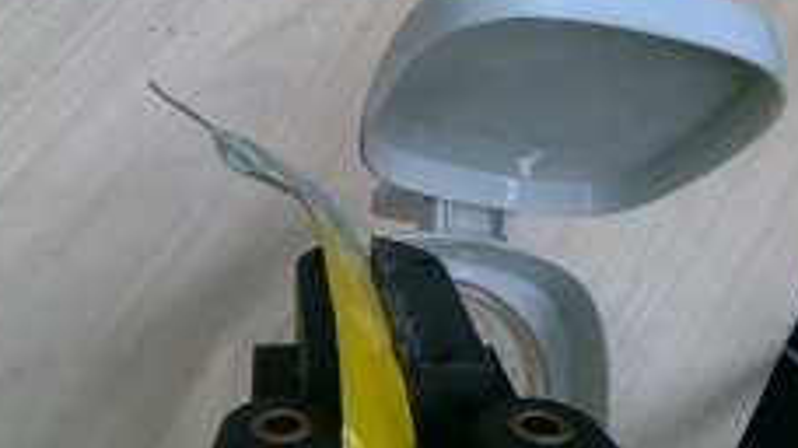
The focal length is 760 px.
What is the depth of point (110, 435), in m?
0.265
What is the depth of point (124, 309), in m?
0.276
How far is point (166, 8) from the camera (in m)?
0.309
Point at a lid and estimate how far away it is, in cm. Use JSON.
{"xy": [579, 82], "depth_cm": 15.0}
